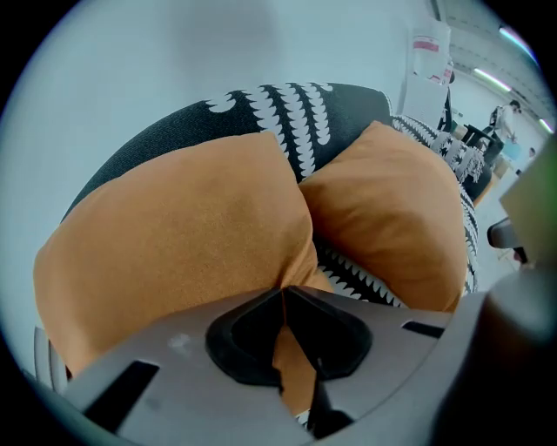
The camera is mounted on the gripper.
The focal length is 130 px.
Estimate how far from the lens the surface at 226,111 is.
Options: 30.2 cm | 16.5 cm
16.5 cm
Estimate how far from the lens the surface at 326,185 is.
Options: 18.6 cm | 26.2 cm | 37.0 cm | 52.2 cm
18.6 cm
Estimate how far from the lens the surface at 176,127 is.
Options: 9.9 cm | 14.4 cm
14.4 cm
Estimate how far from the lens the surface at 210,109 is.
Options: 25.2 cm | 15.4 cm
15.4 cm
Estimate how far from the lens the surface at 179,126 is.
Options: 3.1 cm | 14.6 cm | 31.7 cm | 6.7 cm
14.6 cm
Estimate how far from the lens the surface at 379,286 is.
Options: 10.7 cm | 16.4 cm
16.4 cm
